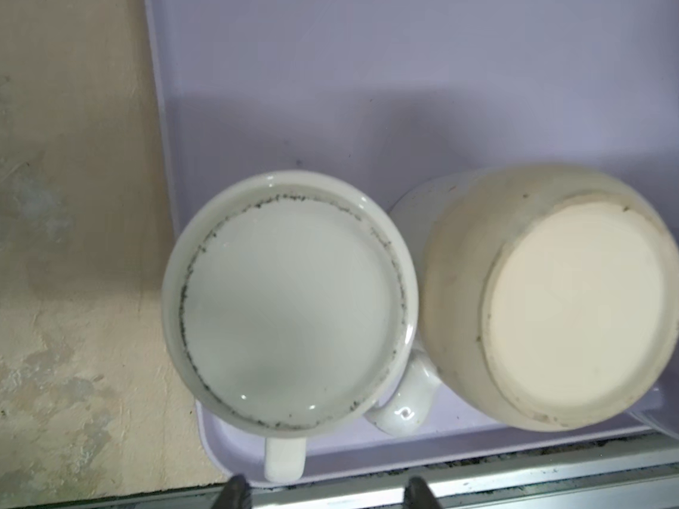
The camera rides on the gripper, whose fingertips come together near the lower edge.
**Question:** How much do the fingers need to go left or right to get in line with the white mug?
**Answer:** Left by 11mm

**Question:** Measured only along the gripper's pointing direction, how far away from the fingertips is the white mug?
**Answer:** Roughly 45mm

